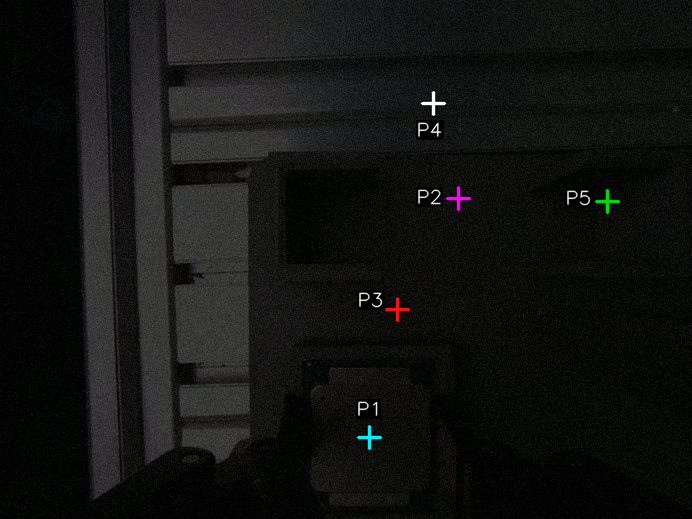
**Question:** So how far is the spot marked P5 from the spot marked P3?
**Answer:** Approx. 87 mm

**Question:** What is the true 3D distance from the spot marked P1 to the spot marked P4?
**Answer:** Approx. 130 mm

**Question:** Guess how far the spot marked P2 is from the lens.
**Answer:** Approx. 165 mm

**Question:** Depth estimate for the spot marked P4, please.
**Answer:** Approx. 171 mm

